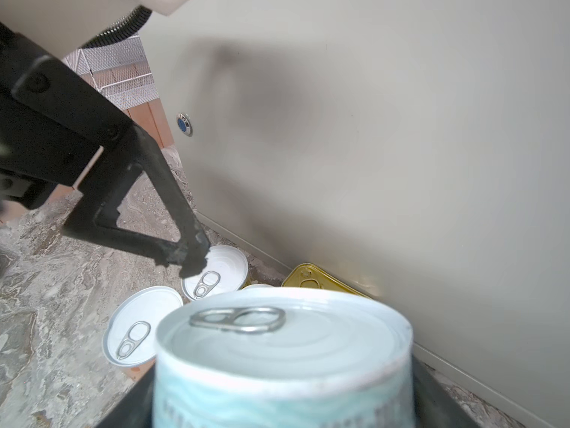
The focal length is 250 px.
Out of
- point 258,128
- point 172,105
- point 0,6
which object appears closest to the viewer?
point 0,6

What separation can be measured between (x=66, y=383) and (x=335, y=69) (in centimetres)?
38.2

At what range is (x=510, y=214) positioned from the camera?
5.77 inches

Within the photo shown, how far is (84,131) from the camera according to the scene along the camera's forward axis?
117 mm

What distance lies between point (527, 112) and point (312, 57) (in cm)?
12.2

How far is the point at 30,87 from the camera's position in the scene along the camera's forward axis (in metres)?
0.090

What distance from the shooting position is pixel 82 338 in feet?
0.989

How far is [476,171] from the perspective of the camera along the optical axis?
146mm

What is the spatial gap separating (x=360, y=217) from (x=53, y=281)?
0.438m

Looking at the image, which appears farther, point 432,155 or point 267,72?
point 267,72

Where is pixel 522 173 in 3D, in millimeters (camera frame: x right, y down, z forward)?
(126, -20, 133)

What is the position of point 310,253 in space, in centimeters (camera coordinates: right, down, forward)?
(2.8, 4.2, 29.1)

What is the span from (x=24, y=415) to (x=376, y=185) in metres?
0.388

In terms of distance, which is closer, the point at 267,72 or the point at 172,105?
the point at 267,72

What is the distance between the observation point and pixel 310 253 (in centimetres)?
29.2

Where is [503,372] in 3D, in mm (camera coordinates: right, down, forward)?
(177, 120, 210)

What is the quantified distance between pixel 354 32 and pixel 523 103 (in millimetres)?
92

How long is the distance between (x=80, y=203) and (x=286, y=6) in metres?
0.166

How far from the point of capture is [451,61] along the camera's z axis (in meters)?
0.127

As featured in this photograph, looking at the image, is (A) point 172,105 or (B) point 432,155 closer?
(B) point 432,155

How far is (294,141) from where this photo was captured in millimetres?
218

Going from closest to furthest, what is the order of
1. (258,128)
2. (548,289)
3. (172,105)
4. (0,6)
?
(0,6) → (548,289) → (258,128) → (172,105)

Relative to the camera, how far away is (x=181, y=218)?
0.126 m
